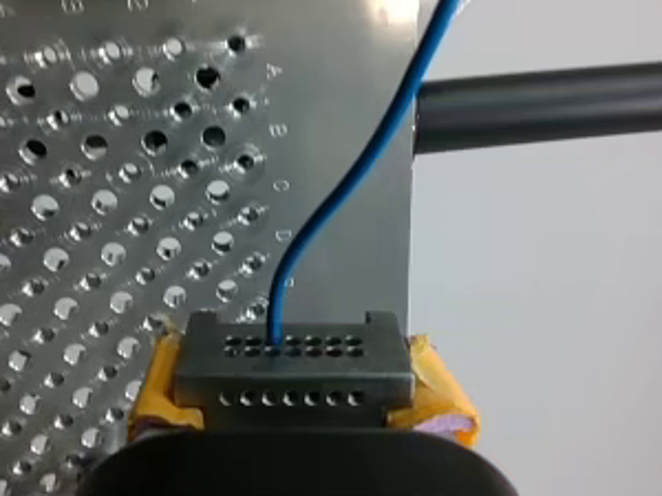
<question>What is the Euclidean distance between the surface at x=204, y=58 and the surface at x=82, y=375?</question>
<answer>0.13m</answer>
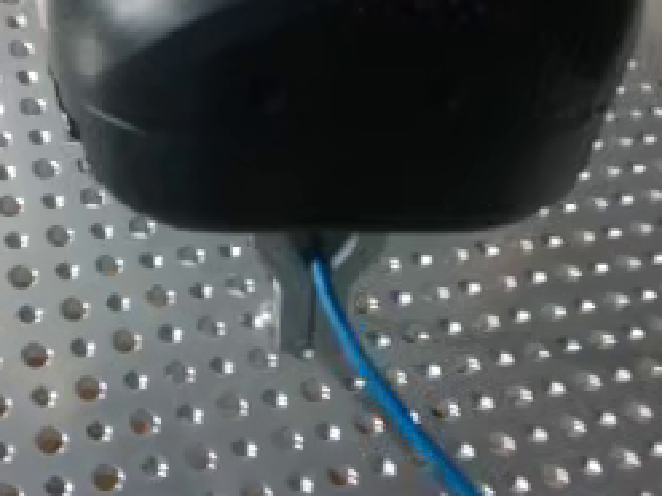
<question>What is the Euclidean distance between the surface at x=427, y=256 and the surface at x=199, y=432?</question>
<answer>0.11m</answer>
